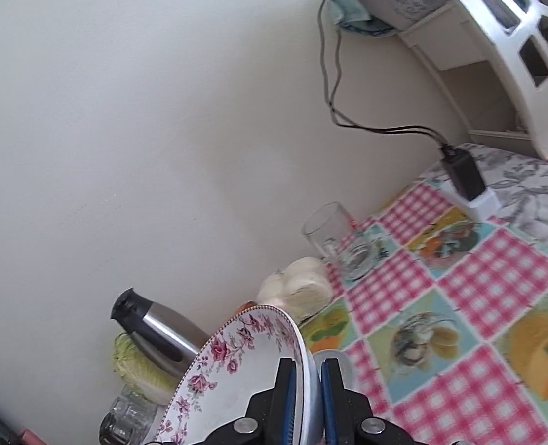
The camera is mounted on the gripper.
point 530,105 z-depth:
307 millimeters
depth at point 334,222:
469 millimeters
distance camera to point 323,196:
665 millimeters
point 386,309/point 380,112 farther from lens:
Point 380,112
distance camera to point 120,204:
665 millimeters
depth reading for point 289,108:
613 millimeters
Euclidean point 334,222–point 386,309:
158 millimeters
